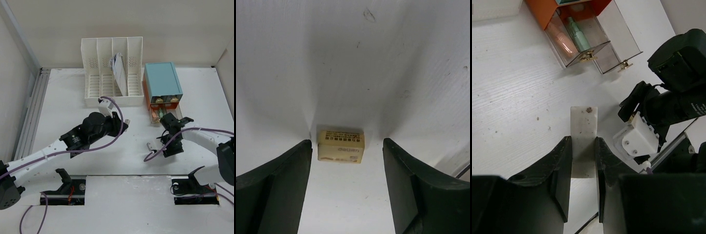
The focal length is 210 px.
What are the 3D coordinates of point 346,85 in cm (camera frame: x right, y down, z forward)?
(-0.4, -1.8, 11.9)

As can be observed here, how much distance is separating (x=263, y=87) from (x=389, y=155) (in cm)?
8.5

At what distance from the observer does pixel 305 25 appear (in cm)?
9.6

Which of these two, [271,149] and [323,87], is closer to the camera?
[323,87]

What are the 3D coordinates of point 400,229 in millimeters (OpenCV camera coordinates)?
(22, 53, 95)

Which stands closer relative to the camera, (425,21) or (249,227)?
(249,227)

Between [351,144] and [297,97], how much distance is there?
4.8 centimetres

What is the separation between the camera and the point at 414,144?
157 millimetres

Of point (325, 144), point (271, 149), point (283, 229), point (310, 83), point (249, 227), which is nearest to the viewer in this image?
point (249, 227)

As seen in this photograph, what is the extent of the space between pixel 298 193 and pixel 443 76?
10.4cm

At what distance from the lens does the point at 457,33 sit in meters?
0.10

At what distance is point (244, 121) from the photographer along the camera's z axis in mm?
142

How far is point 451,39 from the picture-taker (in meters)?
0.10

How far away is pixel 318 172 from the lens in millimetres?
186

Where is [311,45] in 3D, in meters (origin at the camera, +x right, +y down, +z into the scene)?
(-0.021, -0.036, 0.103)

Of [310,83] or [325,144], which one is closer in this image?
[310,83]

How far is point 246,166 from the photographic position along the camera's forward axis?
0.18 m

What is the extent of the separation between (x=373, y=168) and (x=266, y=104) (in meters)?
0.10

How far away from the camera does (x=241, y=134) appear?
0.497 ft

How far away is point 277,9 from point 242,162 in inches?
5.46

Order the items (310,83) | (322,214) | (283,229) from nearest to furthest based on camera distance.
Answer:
(283,229) → (310,83) → (322,214)

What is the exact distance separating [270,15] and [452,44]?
0.09m

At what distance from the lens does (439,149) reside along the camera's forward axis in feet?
0.53
